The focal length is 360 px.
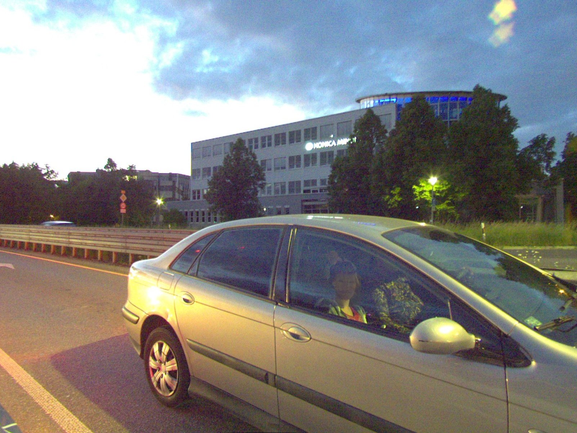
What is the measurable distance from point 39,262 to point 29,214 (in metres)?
45.2

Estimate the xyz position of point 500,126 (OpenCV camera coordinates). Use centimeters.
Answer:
(1673, -691, 2956)

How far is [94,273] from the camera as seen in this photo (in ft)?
31.3

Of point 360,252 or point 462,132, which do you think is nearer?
point 360,252

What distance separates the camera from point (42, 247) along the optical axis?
14941 mm

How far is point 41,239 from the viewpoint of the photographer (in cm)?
1448

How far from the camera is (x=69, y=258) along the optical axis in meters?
13.1

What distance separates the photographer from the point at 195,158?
211 feet

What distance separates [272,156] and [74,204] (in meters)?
40.0

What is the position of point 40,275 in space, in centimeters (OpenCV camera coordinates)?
(-663, 152, 922)

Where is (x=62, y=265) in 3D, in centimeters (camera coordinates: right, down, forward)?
(-726, 152, 1114)

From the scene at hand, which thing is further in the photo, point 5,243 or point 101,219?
point 101,219

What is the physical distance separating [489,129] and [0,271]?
116ft

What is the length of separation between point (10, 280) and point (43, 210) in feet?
165

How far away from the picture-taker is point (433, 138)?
29.0m

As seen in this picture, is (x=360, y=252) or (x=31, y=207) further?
(x=31, y=207)

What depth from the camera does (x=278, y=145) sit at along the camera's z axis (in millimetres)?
54755

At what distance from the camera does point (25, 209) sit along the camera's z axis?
4819 centimetres

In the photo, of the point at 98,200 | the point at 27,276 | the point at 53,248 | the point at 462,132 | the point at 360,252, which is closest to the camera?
the point at 360,252

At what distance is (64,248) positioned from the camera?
45.5ft

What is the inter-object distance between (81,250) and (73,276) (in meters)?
5.54

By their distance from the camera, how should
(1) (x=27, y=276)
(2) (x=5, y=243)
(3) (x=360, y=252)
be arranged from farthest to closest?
(2) (x=5, y=243) > (1) (x=27, y=276) > (3) (x=360, y=252)

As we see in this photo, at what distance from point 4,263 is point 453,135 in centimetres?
3246
